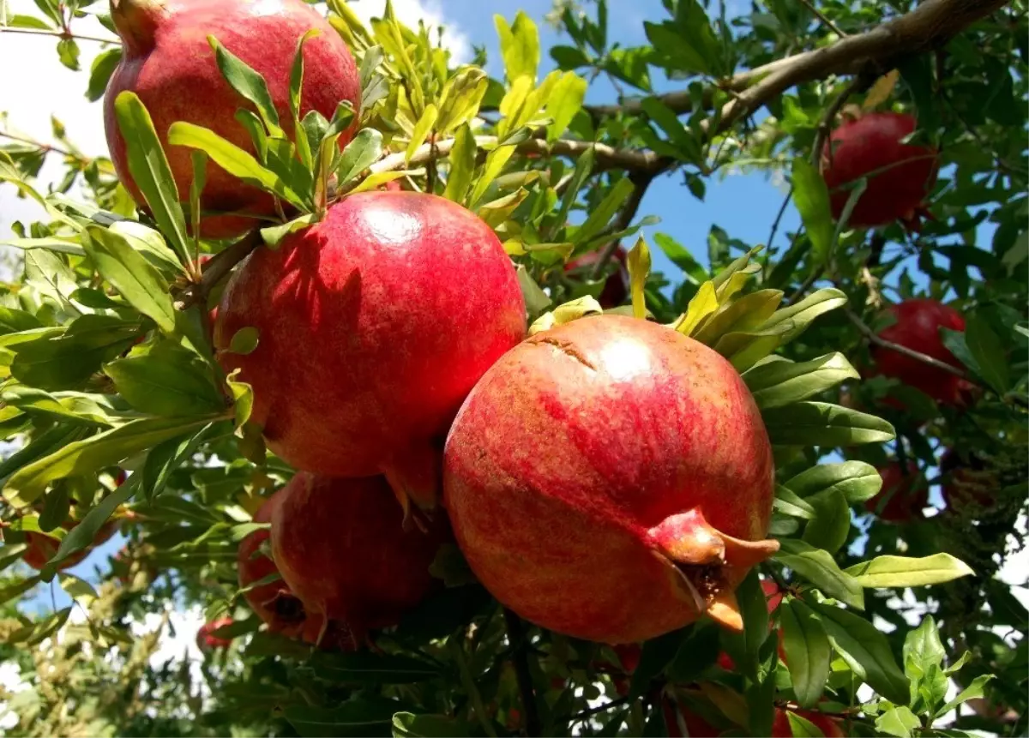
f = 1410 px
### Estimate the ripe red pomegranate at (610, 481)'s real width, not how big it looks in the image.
about 9.6 cm

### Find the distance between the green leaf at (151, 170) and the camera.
about 43.2 cm

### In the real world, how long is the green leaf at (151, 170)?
about 5.4 cm

